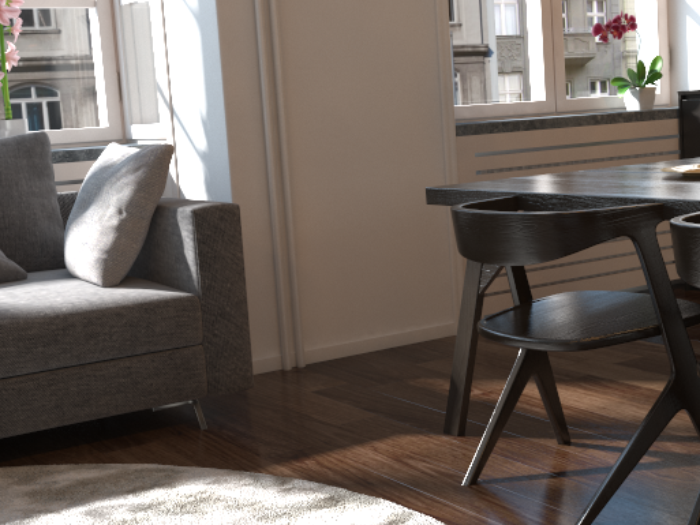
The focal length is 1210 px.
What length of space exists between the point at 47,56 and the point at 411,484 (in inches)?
2055

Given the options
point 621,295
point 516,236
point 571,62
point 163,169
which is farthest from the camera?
point 571,62

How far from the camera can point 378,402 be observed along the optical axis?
146 inches

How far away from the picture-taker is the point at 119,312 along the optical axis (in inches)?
133

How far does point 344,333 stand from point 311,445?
3.77 feet

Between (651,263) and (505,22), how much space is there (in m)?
56.7

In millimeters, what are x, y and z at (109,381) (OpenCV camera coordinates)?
(-655, 325, 3385)

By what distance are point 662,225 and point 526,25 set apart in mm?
54263

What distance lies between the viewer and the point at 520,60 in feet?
190

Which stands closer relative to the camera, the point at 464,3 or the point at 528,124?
the point at 528,124

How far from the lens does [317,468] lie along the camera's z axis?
3.10 metres

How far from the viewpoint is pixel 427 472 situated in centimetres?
299

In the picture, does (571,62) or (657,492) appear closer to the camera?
(657,492)

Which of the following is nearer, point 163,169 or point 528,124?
point 163,169

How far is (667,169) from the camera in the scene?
10.3 feet

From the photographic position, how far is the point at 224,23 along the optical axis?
4.10 m

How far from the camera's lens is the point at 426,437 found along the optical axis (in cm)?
330

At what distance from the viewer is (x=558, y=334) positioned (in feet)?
8.55

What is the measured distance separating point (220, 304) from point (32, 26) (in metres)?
51.6

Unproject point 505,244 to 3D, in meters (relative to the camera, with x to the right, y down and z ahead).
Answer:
(0.33, -0.04, 2.54)

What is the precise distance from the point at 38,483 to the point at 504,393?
1201mm

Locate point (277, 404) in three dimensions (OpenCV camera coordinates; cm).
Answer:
(-22, 44, 380)

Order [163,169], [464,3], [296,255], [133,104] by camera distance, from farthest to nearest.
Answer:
[464,3] → [133,104] → [296,255] → [163,169]
